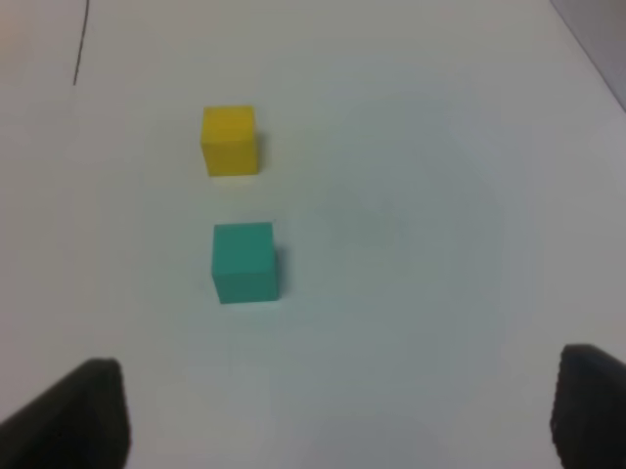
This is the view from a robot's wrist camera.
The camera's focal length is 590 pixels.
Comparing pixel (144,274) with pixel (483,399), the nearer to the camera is pixel (483,399).
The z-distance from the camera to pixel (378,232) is 44.3 centimetres.
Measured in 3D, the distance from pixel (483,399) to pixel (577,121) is 28.1 centimetres.
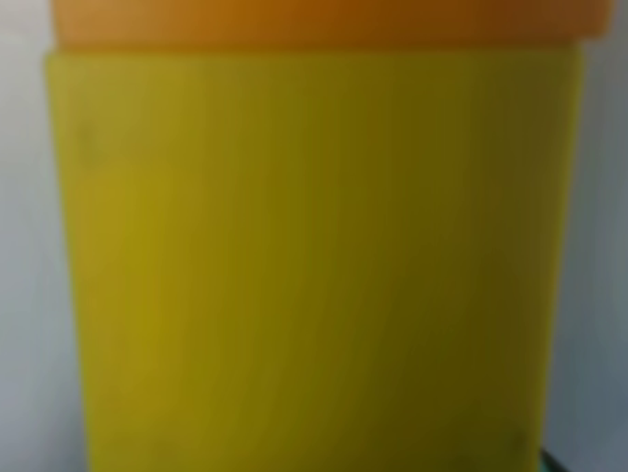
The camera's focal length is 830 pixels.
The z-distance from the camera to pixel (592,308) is 12.1 centimetres.
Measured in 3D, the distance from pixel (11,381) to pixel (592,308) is 8.3 centimetres.
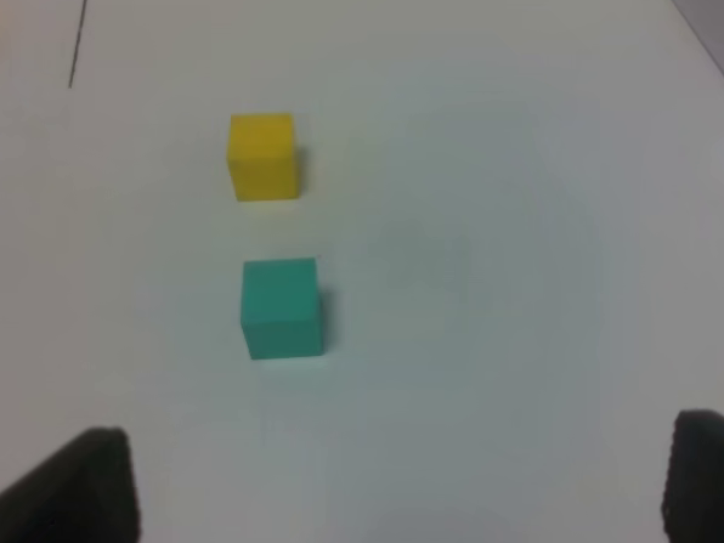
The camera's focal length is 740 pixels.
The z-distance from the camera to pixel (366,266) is 44.5 centimetres.
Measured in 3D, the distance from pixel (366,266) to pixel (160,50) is 27.0 centimetres.
